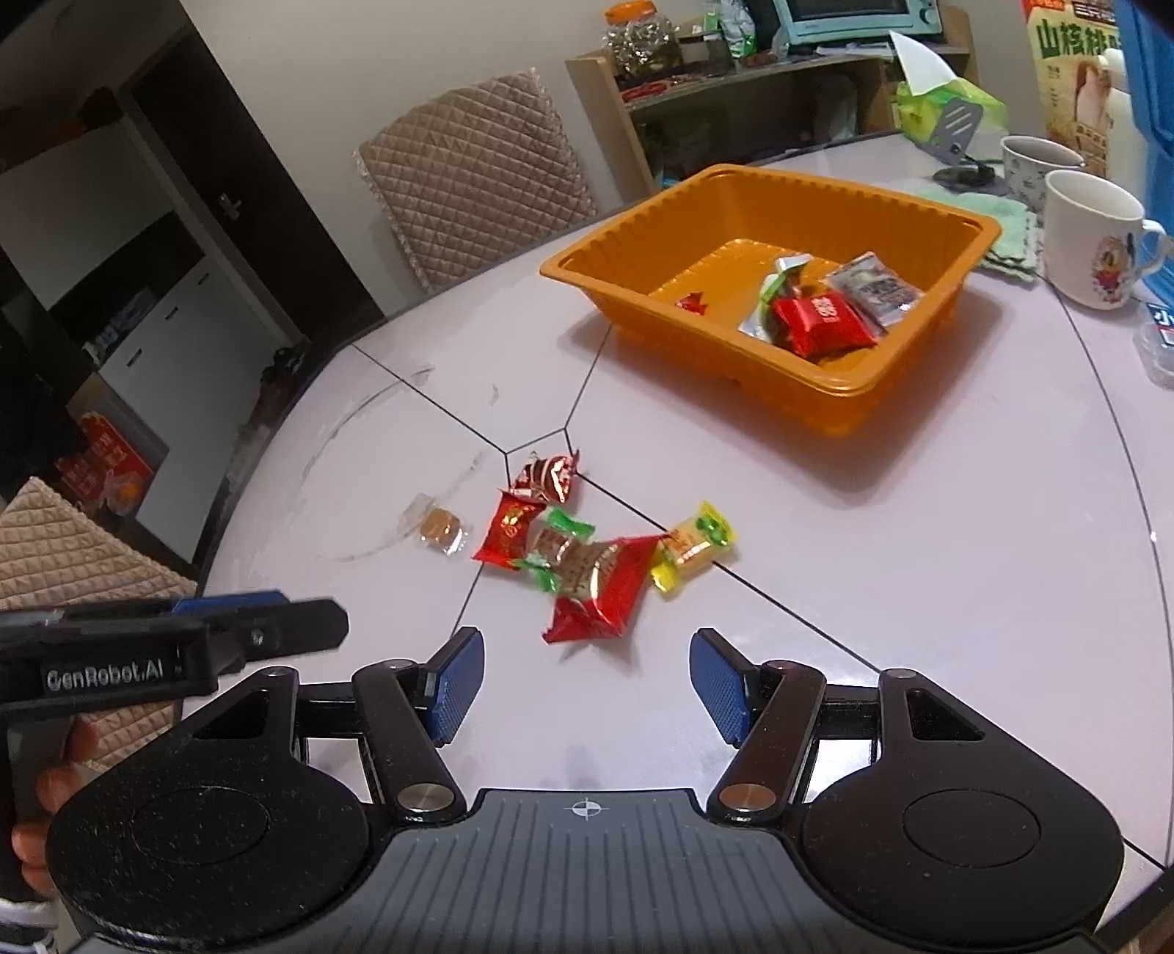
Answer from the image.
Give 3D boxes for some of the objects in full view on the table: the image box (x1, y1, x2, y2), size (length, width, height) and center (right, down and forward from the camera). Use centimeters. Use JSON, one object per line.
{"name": "yellow candy packet", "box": [650, 501, 737, 594], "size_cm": [4.6, 2.5, 1.5], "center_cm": [5.1, 3.7, 26.7]}

